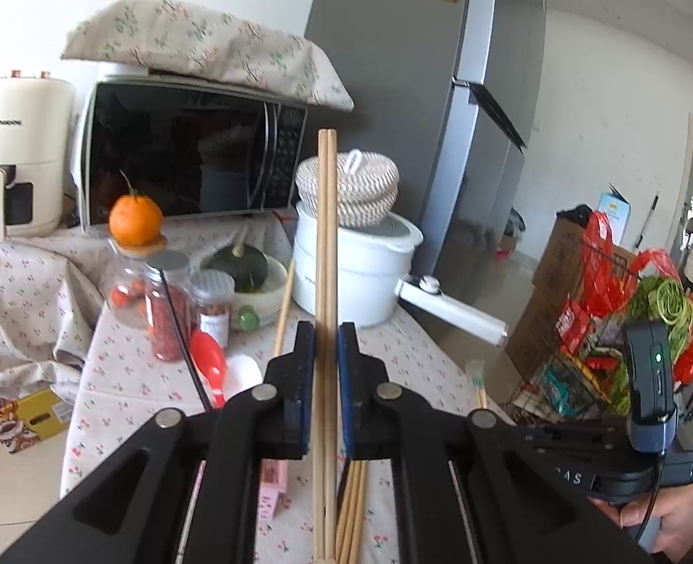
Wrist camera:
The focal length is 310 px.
Q: point column 210, row 348 further than 15 cm from cam
Write 1 for yes and 0 for no.
A: 1
Q: Estimate how far point column 334, row 413 lies from point column 350, row 138 in the physical scene. Answer in a sentence.
A: That's roughly 75.6 cm.
Q: camera to point column 77, row 312 distance pls
Tell me briefly.
A: 39.4 cm or so.
Q: Tell me how far into the scene point column 350, row 138 sits, measured from the camera. Tell me briefly.
A: Somewhere near 74.6 cm.
Q: Please tell me the depth of point column 567, row 141 as seen from the camera. Answer in a sentence.
A: The camera is 194.4 cm from point column 567, row 141.
